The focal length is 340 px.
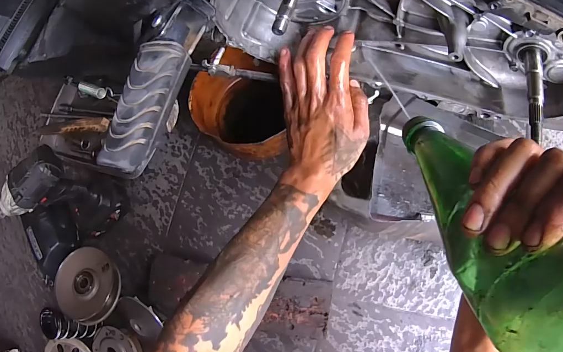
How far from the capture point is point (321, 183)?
333 mm

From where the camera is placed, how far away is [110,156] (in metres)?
0.161

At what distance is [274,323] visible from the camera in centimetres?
47.8

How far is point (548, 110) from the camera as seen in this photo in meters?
0.297

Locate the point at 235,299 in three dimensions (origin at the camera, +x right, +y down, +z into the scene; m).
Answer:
(-0.040, 0.102, 0.269)

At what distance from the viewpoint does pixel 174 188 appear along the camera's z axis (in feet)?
1.957

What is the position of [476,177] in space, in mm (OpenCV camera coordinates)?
(94, 0, 146)

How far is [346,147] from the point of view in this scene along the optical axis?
328 millimetres

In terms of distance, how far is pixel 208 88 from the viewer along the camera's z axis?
1.868 ft

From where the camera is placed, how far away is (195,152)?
611 millimetres

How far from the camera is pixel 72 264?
0.515 m
